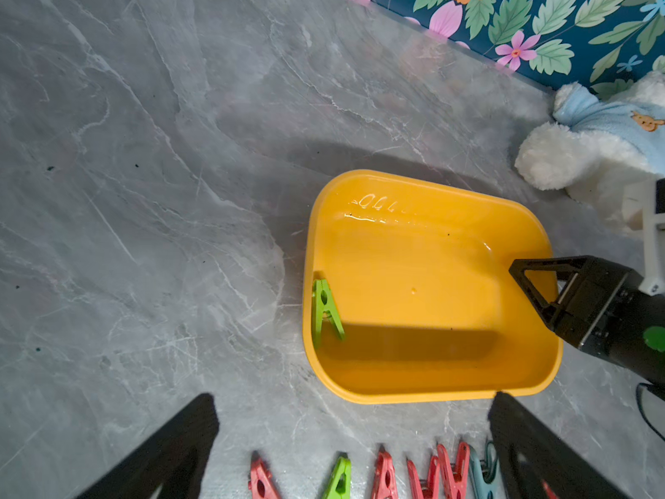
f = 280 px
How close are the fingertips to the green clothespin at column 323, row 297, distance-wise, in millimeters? It's 152 mm.
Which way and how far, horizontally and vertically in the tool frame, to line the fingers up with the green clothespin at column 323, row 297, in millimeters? Go 31 mm left and 58 mm down.
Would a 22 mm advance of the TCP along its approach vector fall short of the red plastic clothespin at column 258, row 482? yes
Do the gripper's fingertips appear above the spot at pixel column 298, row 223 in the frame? No.
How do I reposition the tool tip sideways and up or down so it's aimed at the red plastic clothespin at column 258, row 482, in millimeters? Slide 77 mm left and 159 mm down.
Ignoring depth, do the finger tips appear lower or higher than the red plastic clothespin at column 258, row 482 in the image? In the image, the finger tips appear higher than the red plastic clothespin at column 258, row 482.
